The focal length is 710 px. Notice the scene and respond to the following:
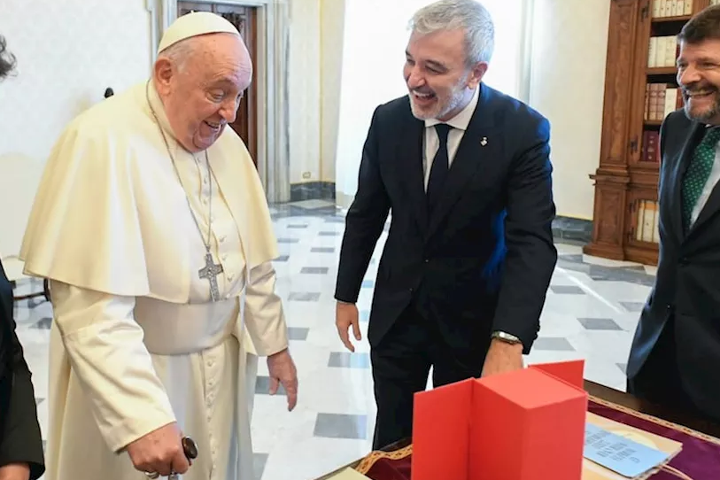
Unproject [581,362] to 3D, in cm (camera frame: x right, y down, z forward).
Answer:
(34, 19, 113)

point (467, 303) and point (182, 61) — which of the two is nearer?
point (182, 61)

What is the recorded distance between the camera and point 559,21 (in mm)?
6638

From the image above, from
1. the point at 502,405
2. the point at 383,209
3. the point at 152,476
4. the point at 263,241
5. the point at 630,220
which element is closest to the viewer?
the point at 502,405

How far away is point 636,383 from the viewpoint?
2020 millimetres

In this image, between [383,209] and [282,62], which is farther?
[282,62]

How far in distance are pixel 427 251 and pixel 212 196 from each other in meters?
0.60

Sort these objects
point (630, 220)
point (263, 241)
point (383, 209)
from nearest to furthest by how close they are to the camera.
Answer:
point (263, 241) → point (383, 209) → point (630, 220)

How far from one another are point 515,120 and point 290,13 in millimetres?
7339

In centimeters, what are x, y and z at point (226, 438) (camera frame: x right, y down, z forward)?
(-34, 50, 180)

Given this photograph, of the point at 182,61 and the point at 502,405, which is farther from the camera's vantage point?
the point at 182,61

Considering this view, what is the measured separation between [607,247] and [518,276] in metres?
4.75

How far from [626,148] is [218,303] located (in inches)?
200

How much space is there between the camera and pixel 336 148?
9.02m

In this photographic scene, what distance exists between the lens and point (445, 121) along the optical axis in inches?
74.3

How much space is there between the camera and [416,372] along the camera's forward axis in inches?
79.5

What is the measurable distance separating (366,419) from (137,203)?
6.94 ft

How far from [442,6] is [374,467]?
3.62ft

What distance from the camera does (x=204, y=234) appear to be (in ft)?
5.35

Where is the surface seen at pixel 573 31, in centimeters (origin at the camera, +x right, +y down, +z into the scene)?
(194, -191, 654)

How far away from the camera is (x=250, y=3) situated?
8.25 meters

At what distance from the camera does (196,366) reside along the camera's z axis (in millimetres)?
1698

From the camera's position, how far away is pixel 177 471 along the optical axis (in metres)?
1.32
